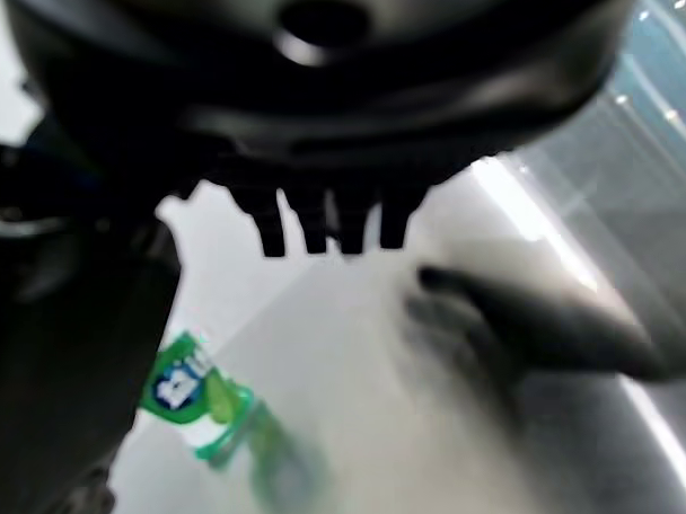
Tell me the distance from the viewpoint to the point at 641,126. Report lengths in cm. 18.4 cm
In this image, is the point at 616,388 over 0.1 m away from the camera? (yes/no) No
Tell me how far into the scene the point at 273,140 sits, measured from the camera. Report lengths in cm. 5.9 cm
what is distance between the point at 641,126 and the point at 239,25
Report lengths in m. 0.226 m
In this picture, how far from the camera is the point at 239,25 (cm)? 4.7 cm
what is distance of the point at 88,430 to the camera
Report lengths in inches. 2.4 in
